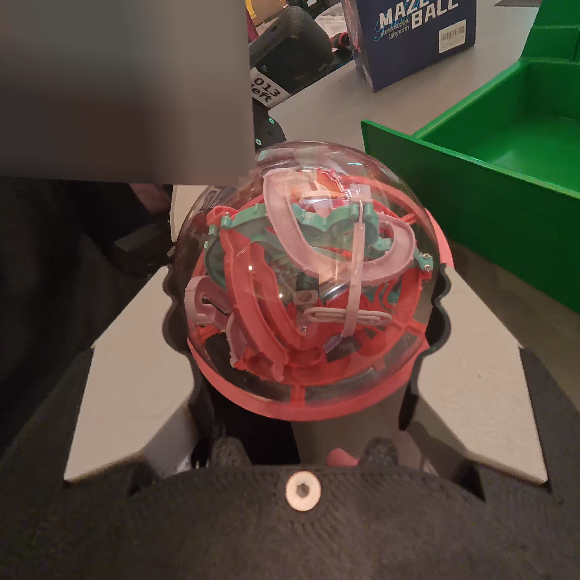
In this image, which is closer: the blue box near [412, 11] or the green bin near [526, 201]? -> The green bin
